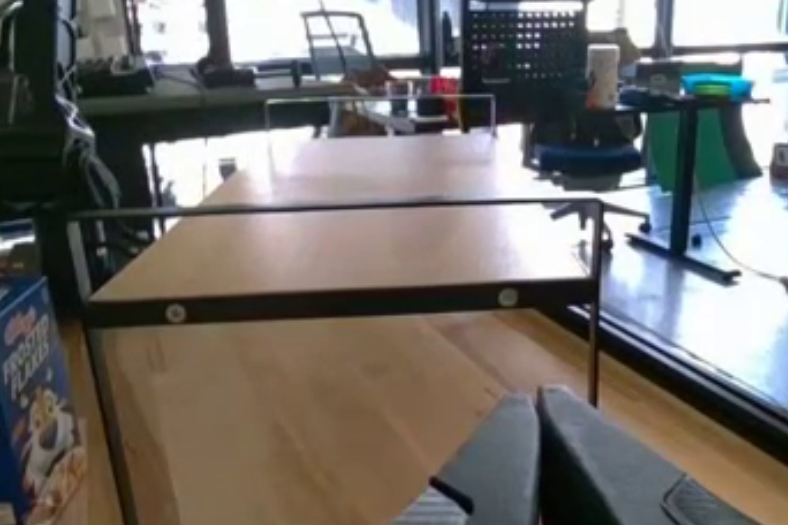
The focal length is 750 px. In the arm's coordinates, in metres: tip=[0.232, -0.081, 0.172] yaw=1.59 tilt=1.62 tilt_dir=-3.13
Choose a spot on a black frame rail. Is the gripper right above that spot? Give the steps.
Black frame rail: pixel (505, 295)
Where the gripper would land: below the image
Error right in the image ≈ 0.003 m
Error up in the image ≈ 0.178 m
Image right, in the arm's axes = (cos(yaw), sin(yaw)) = (cos(1.59), sin(1.59)) = (-0.019, 1.000)
Image up, in the arm's axes = (-sin(yaw), cos(yaw)) = (-1.000, -0.019)
Move = error right × image right + error up × image up = 0.003 × (-0.019, 1.000) + 0.178 × (-1.000, -0.019) = (-0.178, 0.000) m
Target = tip + move = (0.232, -0.081) + (-0.178, 0.000) = (0.054, -0.081) m
Distance to move = √((-0.178)² + 0.000²) = 0.178 m
Lined up (within 0.02 m)? 0.178 ≥ 0.02, so no
